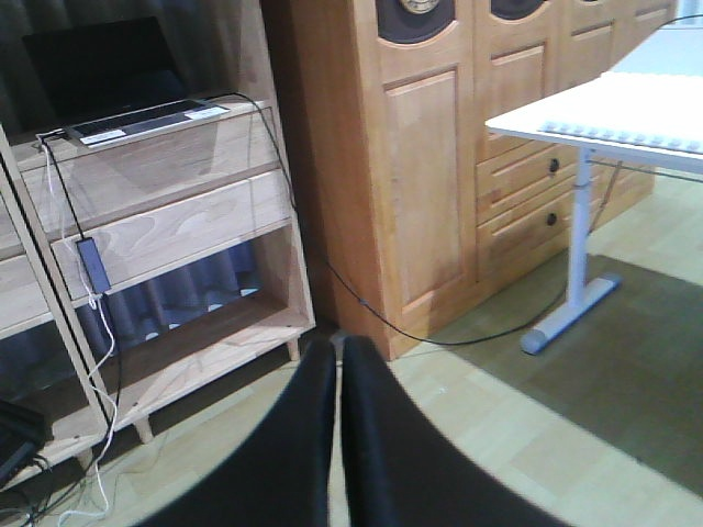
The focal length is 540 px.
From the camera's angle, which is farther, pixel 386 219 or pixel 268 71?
pixel 386 219

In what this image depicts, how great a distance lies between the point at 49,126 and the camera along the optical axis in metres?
1.29

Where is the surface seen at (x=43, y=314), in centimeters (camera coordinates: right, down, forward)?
(-61.0, 15.2, 113.8)

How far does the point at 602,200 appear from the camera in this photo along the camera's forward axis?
6.977ft

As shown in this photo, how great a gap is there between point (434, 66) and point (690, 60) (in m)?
0.56

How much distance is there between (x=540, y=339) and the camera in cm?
154.6

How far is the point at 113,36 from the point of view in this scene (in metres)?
1.28

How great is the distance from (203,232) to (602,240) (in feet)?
5.05

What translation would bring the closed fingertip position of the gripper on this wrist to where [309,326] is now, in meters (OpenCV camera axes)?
(-0.083, 0.217, 1.445)

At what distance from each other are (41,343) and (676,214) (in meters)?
2.30

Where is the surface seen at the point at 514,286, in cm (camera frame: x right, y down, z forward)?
(60.5, 15.4, 186.7)

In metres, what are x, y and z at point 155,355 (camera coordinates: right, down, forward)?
(-0.517, 0.324, 1.551)

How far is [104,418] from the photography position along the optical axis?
4.281 feet

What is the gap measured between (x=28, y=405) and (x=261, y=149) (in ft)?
2.92

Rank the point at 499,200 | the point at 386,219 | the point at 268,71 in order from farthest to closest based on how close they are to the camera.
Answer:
the point at 499,200, the point at 386,219, the point at 268,71

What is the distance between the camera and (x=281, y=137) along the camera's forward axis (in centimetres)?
134.8

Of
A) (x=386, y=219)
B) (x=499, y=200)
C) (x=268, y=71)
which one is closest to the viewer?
(x=268, y=71)

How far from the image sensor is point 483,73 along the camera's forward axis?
148.1cm

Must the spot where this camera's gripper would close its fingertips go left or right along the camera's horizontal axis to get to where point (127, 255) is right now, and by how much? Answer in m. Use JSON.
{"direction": "left", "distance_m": 0.462}

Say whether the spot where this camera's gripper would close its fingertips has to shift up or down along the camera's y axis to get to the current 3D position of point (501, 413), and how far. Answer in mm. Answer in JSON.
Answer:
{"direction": "down", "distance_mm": 387}

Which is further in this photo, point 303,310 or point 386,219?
point 303,310

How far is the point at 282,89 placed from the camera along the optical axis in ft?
4.82

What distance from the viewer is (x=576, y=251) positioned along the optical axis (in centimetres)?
157.2

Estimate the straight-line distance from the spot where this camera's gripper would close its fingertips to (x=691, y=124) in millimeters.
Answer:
1147

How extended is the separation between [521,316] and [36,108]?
4.818 ft

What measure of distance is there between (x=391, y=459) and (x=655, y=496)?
131.5 cm
